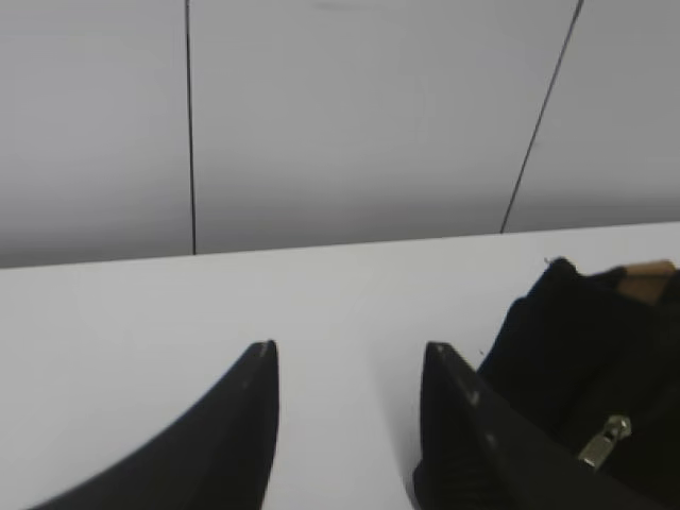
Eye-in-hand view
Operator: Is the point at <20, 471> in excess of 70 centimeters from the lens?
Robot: No.
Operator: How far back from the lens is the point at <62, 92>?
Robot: 45 centimeters from the camera.
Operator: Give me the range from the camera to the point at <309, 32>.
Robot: About 49 centimeters from the camera.
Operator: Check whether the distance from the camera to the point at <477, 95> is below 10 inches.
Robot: No.
